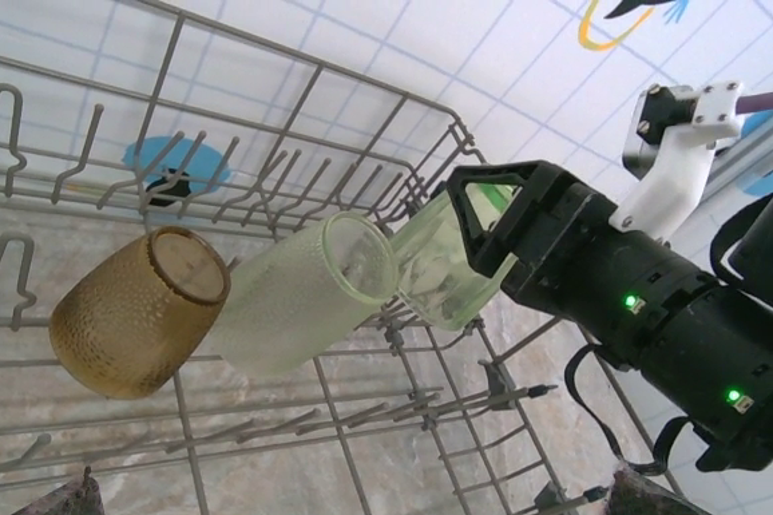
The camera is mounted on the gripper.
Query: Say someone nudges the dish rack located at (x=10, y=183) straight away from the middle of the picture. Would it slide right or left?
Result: Left
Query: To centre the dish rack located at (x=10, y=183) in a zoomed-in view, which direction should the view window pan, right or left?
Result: Left
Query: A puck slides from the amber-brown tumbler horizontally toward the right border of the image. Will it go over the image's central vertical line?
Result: Yes
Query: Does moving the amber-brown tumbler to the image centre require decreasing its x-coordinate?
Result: No
